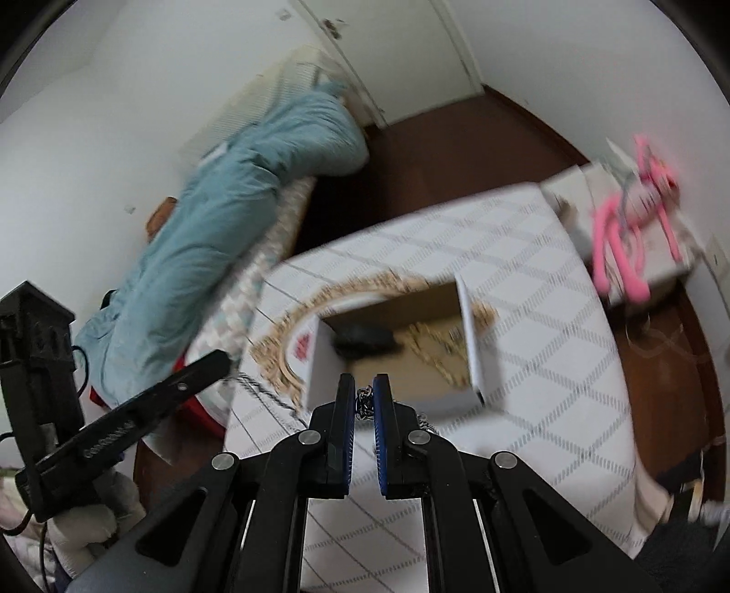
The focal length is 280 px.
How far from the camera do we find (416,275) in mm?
391

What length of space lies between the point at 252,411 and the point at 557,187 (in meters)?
0.895

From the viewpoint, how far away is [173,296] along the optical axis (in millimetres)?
489

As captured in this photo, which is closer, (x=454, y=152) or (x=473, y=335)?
(x=473, y=335)

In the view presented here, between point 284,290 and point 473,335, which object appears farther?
point 284,290

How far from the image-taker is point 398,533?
0.220 metres

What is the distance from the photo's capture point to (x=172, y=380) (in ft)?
0.410

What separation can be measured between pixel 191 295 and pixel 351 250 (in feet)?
1.166

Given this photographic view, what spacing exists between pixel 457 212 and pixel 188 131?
252.9 cm

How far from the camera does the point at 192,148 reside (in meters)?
1.828

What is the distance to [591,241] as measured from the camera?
48.8 cm

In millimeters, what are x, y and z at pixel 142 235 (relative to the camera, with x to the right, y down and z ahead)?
(-1746, -592, 1661)

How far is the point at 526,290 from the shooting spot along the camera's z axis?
29.4 centimetres

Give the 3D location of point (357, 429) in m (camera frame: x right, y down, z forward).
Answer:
(-0.006, 0.141, 0.312)

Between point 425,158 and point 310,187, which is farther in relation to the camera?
point 425,158

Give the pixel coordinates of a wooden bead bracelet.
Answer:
(434, 346)

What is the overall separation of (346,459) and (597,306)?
0.316m

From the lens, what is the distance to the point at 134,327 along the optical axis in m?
0.469
